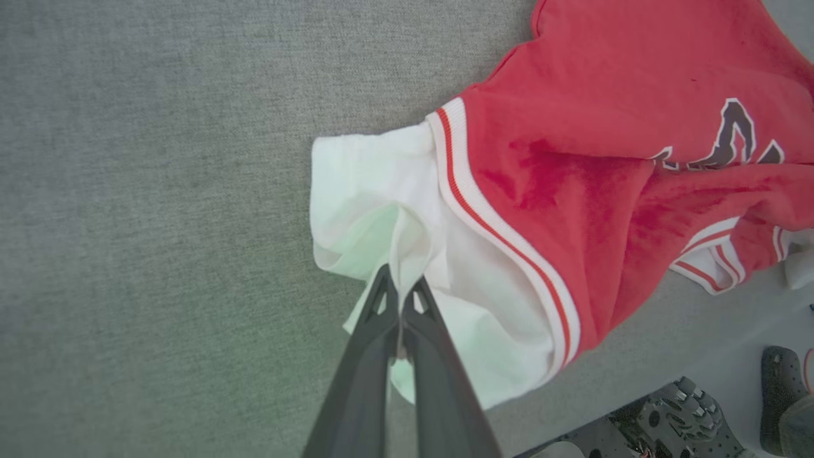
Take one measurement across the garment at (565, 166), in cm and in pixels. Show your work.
Physical size ≈ 14.7 cm
Edge pixels: (504, 57), (642, 301)
Apparent size = sqrt((642 - 504)^2 + (301 - 57)^2) = 280 px
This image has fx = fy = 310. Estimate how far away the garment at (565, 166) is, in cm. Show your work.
Depth = focal length * physical size / apparent size = 310 * 14.7 / 280 = 16.3 cm
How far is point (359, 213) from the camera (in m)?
0.127
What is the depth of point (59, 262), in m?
0.111
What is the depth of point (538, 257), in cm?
13.4
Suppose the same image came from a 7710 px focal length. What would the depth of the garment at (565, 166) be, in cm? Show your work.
Depth = focal length * physical size / apparent size = 7710 * 14.7 / 280 = 404.8 cm
